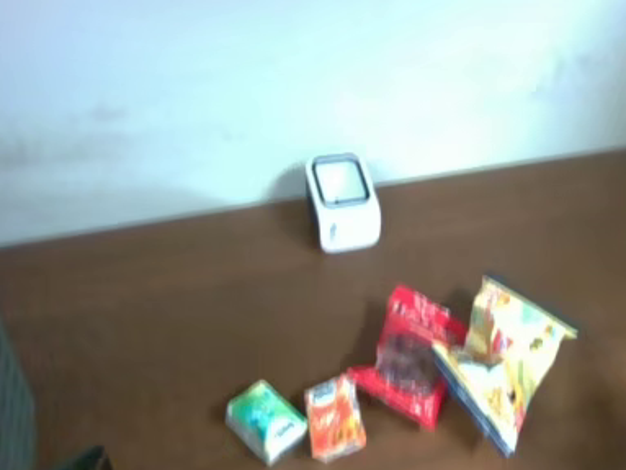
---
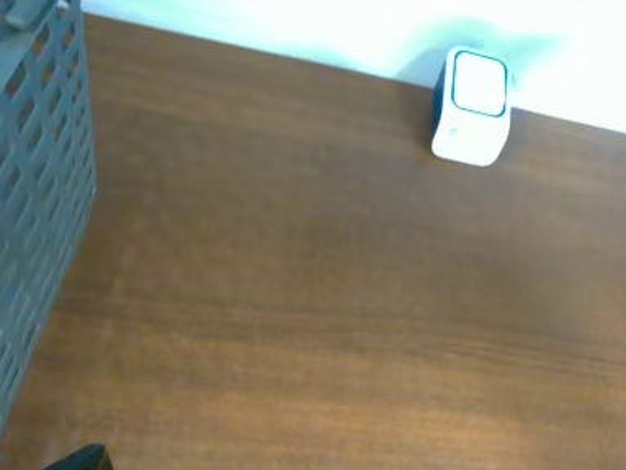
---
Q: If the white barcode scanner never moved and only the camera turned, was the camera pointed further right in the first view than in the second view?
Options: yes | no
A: yes
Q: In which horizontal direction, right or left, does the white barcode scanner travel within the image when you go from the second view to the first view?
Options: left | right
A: left
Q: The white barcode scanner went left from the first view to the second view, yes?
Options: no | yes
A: no
